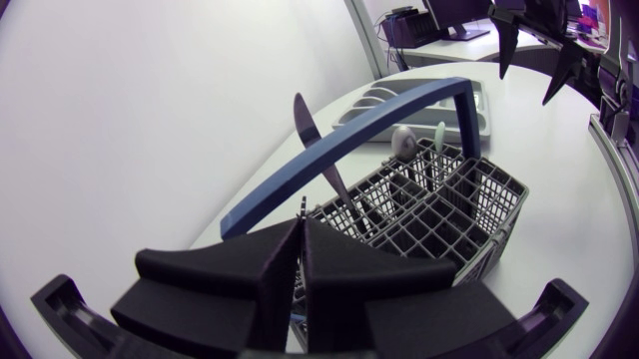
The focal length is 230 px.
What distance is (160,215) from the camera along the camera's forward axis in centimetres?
42.9

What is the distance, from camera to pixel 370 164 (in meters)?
0.450

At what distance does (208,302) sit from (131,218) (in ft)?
1.664

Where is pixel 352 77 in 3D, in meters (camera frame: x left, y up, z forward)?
(-0.233, 0.464, 1.152)

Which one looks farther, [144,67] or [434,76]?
[434,76]

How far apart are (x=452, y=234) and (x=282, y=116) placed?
66.7 cm

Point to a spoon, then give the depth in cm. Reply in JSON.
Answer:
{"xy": [401, 140], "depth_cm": 22.6}

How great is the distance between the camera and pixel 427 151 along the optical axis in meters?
0.224

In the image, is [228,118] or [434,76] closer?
[228,118]

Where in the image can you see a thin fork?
(303, 207)

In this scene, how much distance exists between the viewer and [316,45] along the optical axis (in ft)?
2.952

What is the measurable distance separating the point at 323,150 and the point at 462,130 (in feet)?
0.456

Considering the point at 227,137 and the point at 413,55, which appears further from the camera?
the point at 413,55

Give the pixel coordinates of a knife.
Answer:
(315, 140)

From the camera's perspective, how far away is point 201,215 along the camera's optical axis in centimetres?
51.8

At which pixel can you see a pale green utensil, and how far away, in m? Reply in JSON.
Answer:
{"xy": [438, 135], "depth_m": 0.207}

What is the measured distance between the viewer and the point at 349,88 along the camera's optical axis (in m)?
1.124

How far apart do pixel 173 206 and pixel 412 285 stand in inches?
21.66

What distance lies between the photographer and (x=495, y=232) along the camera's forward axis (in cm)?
12.0

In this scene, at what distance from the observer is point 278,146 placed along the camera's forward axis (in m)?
0.737

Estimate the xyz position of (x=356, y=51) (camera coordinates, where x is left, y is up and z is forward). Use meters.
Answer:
(-0.278, 0.661, 1.208)
